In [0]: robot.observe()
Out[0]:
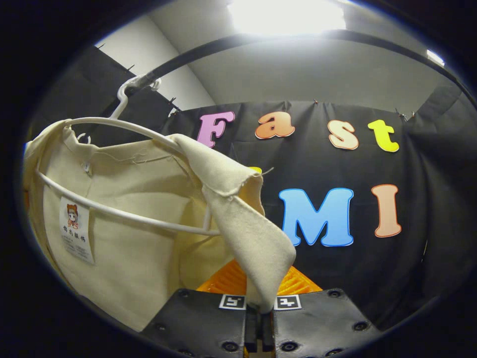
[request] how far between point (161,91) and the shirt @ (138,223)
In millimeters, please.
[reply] 2470 mm
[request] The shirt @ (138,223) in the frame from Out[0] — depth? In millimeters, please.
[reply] 133 mm
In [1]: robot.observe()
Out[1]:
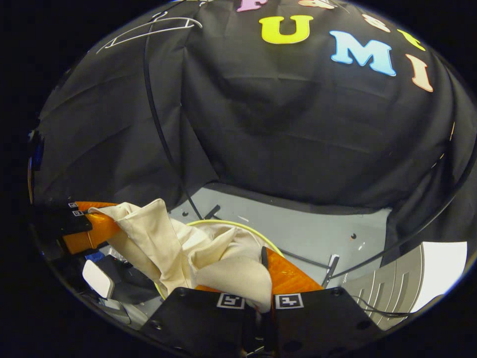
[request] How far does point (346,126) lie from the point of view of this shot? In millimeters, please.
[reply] 642 mm
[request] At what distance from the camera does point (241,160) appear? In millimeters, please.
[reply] 1027 mm
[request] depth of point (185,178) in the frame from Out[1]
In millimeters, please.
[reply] 1242 mm
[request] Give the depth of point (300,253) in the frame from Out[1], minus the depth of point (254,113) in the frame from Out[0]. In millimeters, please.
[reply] -205 mm
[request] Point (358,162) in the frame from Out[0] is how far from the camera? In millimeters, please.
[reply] 624 mm
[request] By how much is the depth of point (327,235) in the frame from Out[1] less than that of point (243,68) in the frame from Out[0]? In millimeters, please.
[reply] 1110 mm
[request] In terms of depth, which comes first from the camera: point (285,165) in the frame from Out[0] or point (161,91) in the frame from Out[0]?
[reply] point (285,165) in the frame from Out[0]
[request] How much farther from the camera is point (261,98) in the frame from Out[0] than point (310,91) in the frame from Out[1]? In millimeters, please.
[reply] 1857 mm
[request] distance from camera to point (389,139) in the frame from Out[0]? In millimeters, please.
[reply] 590 mm
